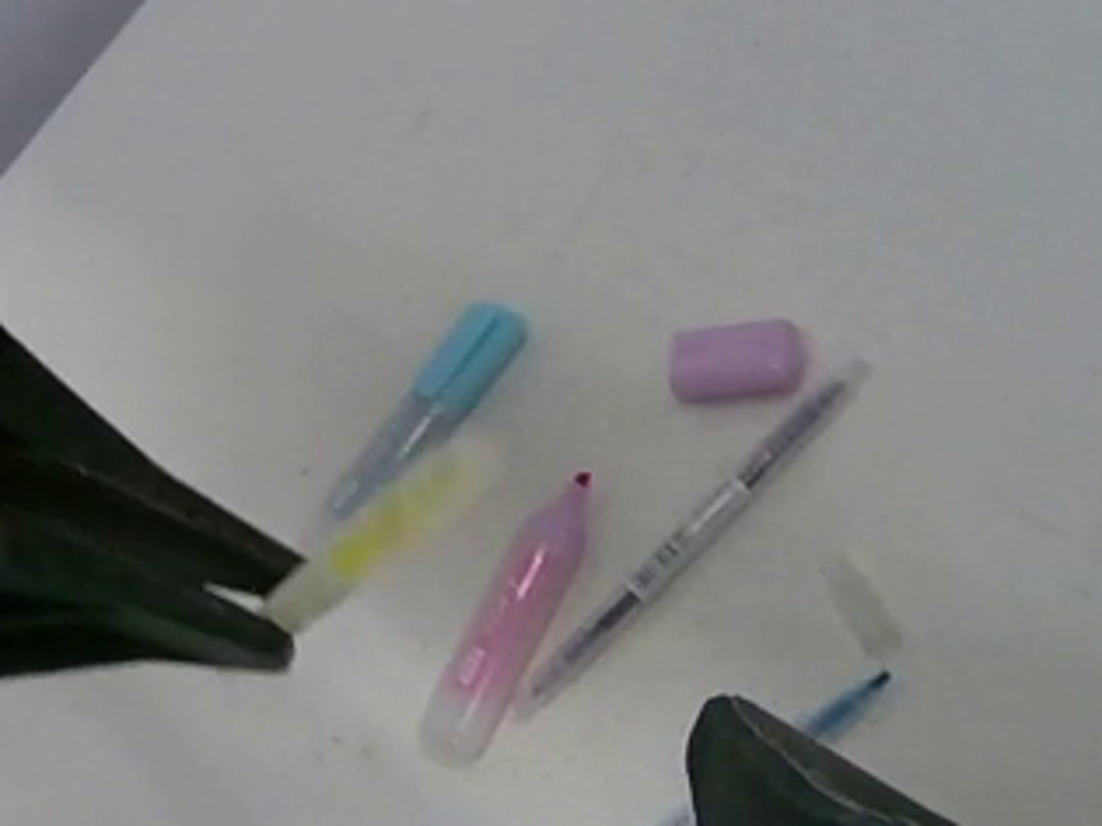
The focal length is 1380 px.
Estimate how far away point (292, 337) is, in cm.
58.1
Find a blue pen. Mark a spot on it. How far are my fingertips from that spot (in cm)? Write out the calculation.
Where the fingertips would meet: at (310, 722), depth ≈ 14.9 cm
Blue pen: at (488, 337), depth ≈ 50.4 cm
Forward = object depth − fingertip depth = 50.4 − 14.9 = 35.5 cm
Right of the fingertips ≈ 5.0 cm
Down from the fingertips ≈ -10.2 cm
Distance = √(forward² + right² + down²) = √(35.5² + 5.0² + (-10.2)²) = 37.3 cm
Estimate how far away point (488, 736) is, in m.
0.446
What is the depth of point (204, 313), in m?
0.619
